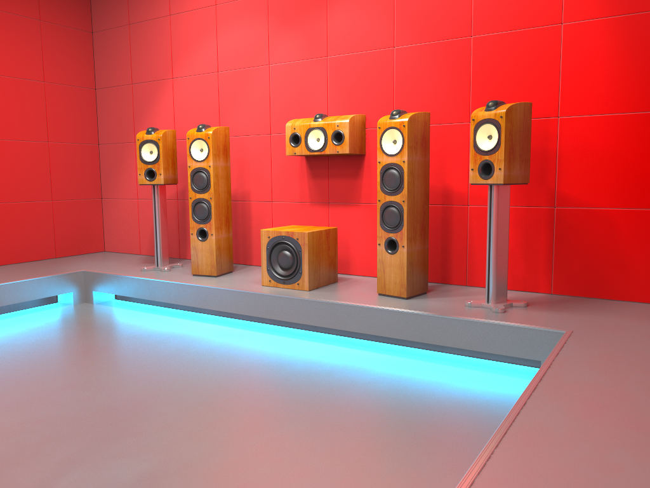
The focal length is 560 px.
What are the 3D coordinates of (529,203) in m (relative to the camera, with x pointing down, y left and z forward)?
(-0.24, -1.18, 3.26)

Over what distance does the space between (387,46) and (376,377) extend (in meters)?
2.13

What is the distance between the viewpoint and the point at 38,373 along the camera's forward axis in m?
2.74

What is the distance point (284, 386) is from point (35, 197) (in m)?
3.32

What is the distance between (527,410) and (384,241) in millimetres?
1643

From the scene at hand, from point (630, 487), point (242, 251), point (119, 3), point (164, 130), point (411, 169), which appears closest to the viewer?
point (630, 487)

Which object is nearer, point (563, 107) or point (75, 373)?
point (75, 373)

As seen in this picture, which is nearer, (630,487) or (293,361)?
(630,487)

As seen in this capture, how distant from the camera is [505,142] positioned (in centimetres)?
273

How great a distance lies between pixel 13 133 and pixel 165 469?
12.3 ft

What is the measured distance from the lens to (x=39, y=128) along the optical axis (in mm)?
4737

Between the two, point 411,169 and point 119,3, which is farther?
point 119,3

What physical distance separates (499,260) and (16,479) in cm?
229

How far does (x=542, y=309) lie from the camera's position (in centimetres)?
288

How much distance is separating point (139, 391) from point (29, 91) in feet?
10.8

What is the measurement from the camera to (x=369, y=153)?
376cm

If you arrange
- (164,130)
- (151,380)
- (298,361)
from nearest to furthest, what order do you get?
(151,380) < (298,361) < (164,130)

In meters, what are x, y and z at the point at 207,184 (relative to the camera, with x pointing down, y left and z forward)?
(-0.40, 0.80, 3.83)

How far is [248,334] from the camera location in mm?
3381

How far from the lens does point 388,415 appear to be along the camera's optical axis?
2216 mm

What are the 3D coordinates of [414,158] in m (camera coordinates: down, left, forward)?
(-0.47, -0.49, 3.09)

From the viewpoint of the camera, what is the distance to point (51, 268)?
4368mm

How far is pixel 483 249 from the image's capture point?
3.43 meters
